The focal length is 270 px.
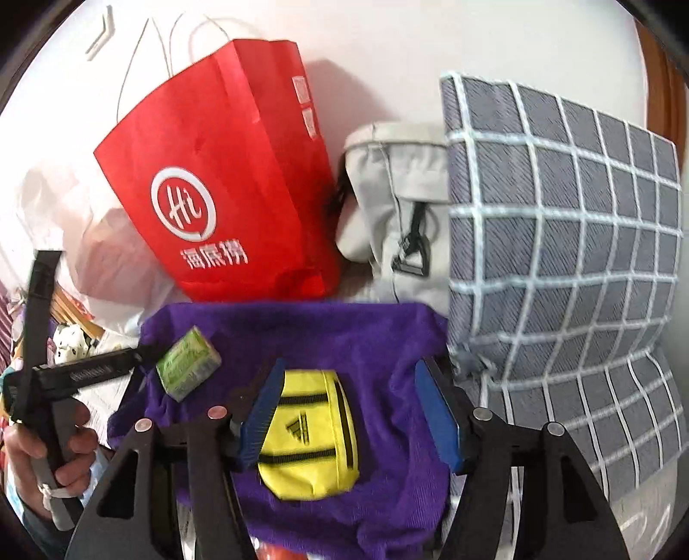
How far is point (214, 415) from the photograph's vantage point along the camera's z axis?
2.67 inches

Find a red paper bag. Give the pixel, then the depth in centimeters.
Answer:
[224,181], 18.8 centimeters

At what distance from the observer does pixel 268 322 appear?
266mm

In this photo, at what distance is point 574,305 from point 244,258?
0.288 meters

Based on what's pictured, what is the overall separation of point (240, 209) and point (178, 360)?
172mm

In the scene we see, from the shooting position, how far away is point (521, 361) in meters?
0.160

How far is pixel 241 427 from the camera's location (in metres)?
0.066

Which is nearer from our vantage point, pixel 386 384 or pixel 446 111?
pixel 446 111

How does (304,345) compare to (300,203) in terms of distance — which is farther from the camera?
(304,345)

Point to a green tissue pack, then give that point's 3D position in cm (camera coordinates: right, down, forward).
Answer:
(187,366), at (-17.1, 7.7, 23.4)

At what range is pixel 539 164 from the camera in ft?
0.360

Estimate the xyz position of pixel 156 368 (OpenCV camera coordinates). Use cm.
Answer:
(-23.9, 9.2, 25.2)

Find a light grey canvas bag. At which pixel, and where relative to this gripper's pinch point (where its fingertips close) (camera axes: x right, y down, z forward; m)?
(396, 216), offset (0.037, -0.100, 0.081)

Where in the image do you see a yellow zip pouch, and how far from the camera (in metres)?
[310,435], 0.178 metres

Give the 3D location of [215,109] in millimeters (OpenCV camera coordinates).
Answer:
(-100, -137, 143)

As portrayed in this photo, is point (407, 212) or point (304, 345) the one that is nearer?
point (407, 212)

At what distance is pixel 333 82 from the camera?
0.715 feet

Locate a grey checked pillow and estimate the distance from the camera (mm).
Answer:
(560, 237), 120 mm

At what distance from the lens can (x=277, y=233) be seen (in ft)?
0.733

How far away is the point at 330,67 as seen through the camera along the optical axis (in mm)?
205

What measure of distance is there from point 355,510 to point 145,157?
0.346 meters

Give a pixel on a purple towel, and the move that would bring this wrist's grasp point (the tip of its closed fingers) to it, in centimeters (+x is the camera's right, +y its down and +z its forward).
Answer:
[388, 345], offset (3.1, 0.8, 9.3)

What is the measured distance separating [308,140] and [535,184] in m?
0.197
